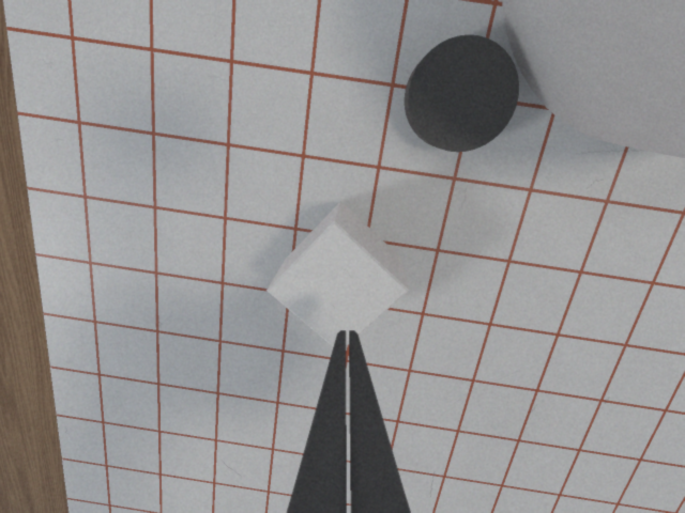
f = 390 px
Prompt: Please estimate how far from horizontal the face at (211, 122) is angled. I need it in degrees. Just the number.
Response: 0

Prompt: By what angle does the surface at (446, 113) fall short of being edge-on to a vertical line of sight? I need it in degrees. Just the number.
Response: 90

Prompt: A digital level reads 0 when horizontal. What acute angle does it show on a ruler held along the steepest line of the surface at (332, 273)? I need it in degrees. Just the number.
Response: 0

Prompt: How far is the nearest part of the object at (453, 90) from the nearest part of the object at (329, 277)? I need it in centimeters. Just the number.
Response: 5

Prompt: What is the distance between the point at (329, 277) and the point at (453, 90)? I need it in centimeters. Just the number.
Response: 9

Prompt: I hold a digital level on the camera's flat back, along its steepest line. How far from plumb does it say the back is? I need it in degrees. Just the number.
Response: 71

